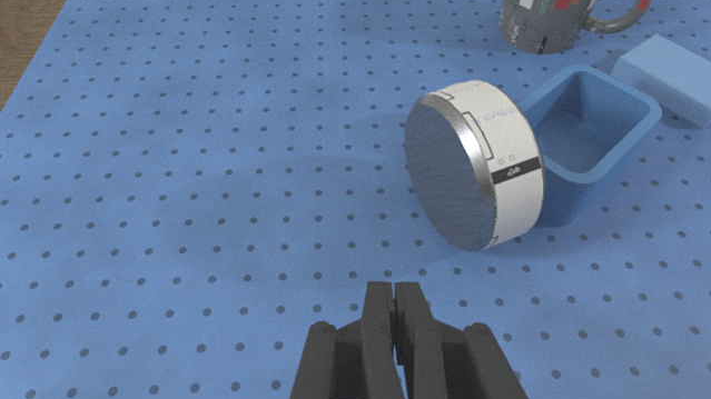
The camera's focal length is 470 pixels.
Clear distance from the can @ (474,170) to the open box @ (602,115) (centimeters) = 1.3
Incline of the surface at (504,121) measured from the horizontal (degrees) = 14
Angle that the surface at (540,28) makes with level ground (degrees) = 85
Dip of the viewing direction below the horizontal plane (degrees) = 53
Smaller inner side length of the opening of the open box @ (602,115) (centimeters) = 5.0
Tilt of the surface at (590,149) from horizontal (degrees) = 0
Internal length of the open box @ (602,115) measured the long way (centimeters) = 8.0
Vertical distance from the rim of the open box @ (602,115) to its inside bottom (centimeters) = 3.4
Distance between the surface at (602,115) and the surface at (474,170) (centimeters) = 15.4
